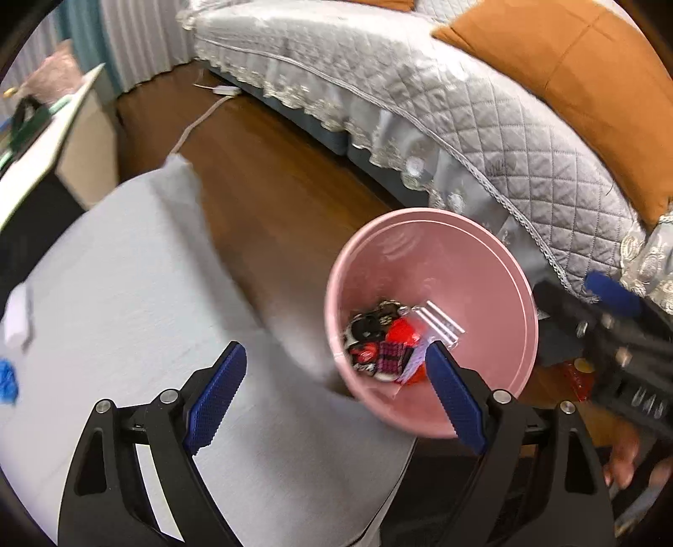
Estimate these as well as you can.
estimated depth of the spot at pixel (527, 108) (cm):
21.9
the spot at pixel (495, 372)–the spot at pixel (266, 121) distance (cm):
96.7
grey-clothed table position in the image:
(125, 269)
